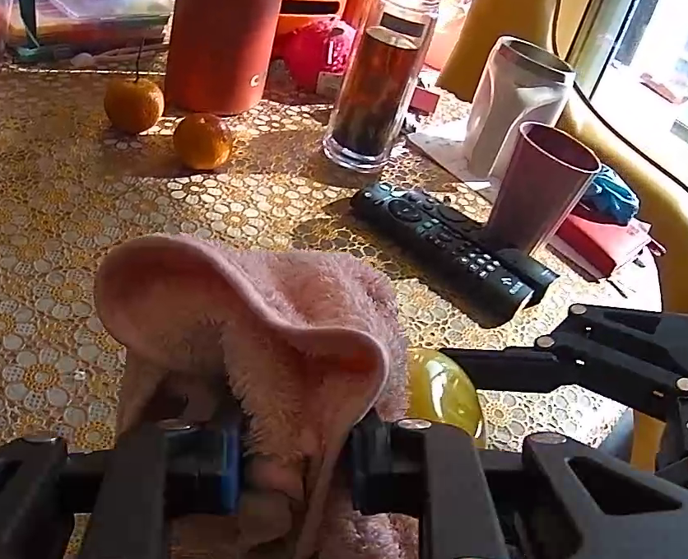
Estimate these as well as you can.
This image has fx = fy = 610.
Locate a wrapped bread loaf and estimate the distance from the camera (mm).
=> This photo doesn't show any wrapped bread loaf.
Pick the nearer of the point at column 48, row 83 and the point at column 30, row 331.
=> The point at column 30, row 331 is nearer the lens.
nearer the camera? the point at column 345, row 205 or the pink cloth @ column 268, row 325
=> The pink cloth @ column 268, row 325, it seems.
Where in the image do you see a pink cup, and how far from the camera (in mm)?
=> column 540, row 185, 477 millimeters
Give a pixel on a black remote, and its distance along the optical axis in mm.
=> column 453, row 251, 468 millimeters
